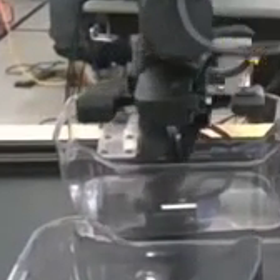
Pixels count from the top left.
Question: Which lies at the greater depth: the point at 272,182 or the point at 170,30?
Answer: the point at 272,182

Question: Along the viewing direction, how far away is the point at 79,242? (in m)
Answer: roughly 0.396 metres

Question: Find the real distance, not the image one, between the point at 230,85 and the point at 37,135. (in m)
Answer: roughly 0.365 metres

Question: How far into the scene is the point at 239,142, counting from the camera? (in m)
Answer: roughly 0.582 metres

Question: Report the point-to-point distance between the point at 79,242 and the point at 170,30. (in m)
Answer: roughly 0.175 metres

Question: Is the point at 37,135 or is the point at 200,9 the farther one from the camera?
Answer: the point at 37,135

